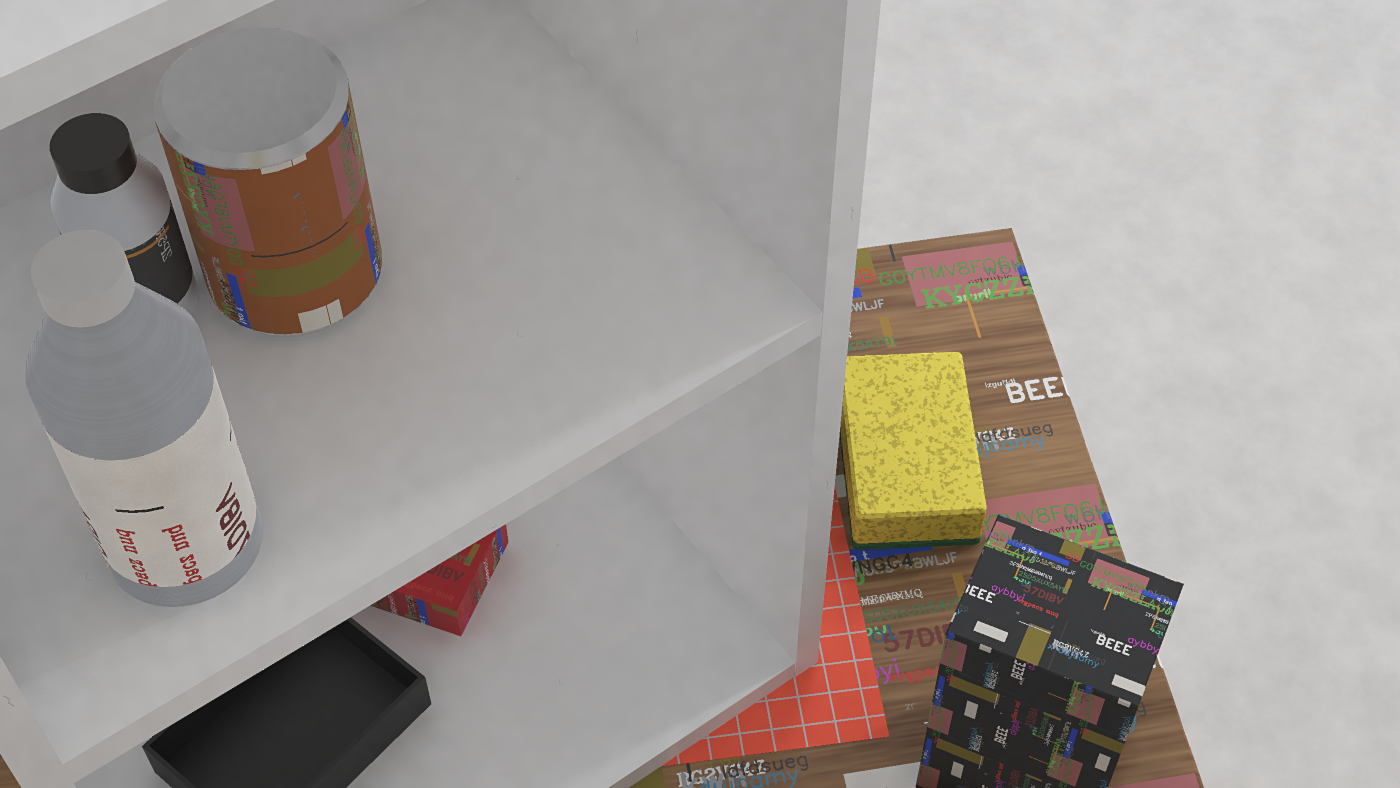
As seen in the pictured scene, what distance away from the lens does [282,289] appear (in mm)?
819

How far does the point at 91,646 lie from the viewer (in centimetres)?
76.3

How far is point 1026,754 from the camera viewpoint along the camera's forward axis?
998 mm

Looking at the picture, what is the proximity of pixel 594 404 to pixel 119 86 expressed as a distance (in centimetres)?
25.5

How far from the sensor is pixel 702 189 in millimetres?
895

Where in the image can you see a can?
(271, 178)

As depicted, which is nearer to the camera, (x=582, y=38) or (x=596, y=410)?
(x=596, y=410)

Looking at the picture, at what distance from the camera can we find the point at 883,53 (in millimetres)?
2646

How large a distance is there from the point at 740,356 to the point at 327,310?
0.170 metres

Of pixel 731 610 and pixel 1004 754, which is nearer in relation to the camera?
pixel 1004 754

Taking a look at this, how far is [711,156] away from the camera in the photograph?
2.856ft

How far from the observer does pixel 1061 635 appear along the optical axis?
94.1 cm

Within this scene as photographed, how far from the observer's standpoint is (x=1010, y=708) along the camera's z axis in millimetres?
970

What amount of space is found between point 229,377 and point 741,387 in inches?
9.90

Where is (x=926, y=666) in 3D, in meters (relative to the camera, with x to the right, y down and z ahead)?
(0.124, 0.149, 1.120)

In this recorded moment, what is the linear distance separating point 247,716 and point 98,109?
0.353 meters

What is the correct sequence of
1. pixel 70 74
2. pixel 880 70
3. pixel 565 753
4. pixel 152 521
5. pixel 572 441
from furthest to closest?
1. pixel 880 70
2. pixel 565 753
3. pixel 572 441
4. pixel 152 521
5. pixel 70 74

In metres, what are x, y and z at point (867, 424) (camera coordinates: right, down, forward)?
(0.096, 0.017, 1.170)
